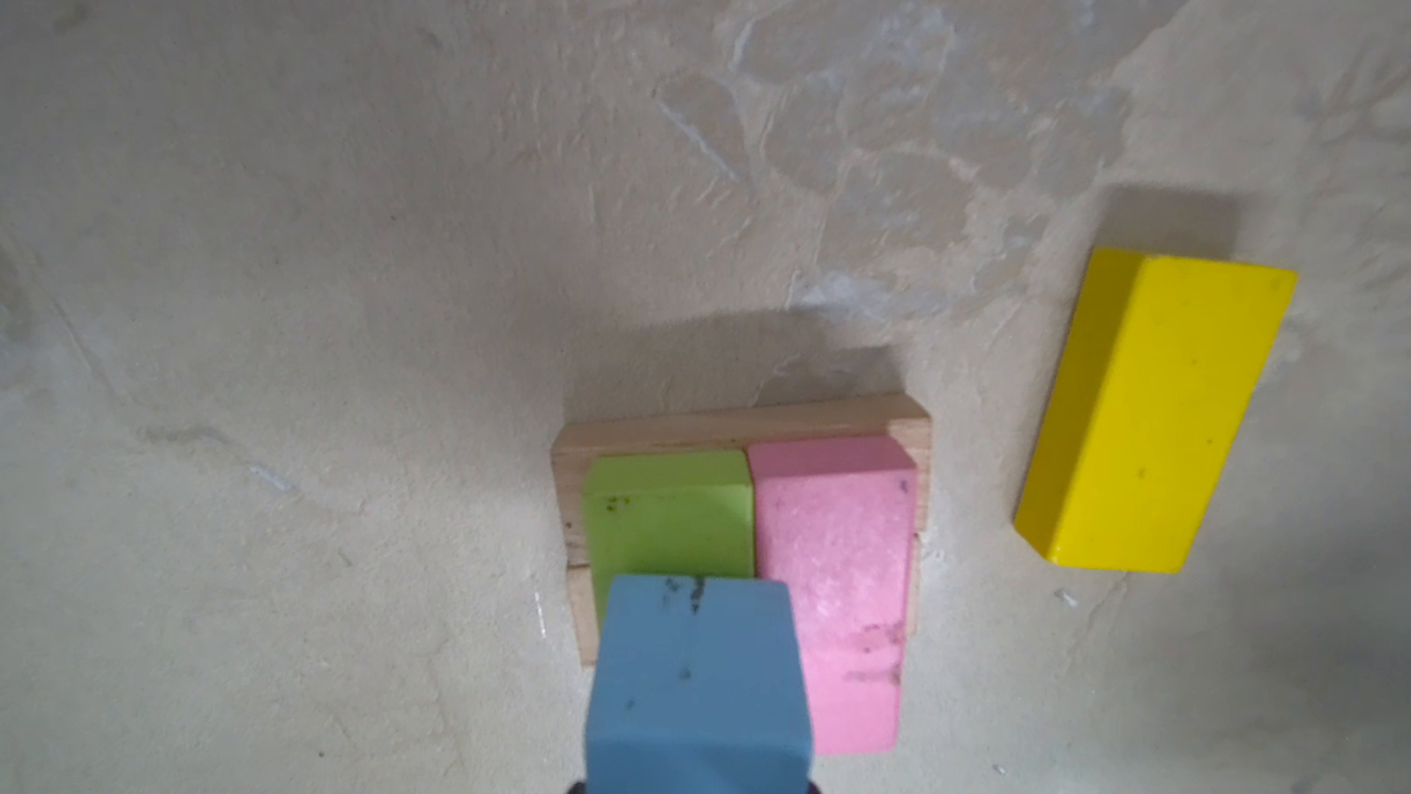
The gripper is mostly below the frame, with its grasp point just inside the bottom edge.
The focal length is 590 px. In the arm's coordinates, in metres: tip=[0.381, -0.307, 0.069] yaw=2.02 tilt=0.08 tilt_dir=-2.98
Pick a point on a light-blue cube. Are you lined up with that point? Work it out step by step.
Light-blue cube: pixel (692, 707)
Going straight down, the gripper lands at: (688, 764)
Error right in the image ≈ 0.000 m
Error up in the image ≈ 0.019 m
Image right, in the arm's axes = (cos(yaw), sin(yaw)) = (cos(2.02), sin(2.02)) = (-0.434, 0.901)
Image up, in the arm's axes = (-sin(yaw), cos(yaw)) = (-0.901, -0.434)
Move = error right * image right + error up * image up = 0.000 * (-0.434, 0.901) + 0.019 * (-0.901, -0.434) = (-0.017, -0.008) m
Goal = tip + move = (0.381, -0.307) + (-0.017, -0.008) = (0.364, -0.315) m
Length of the move = sqrt((-0.017)^2 + (-0.008)^2) = 0.019 m
Lined up (within 0.02 m)? 0.019 < 0.02, so yes
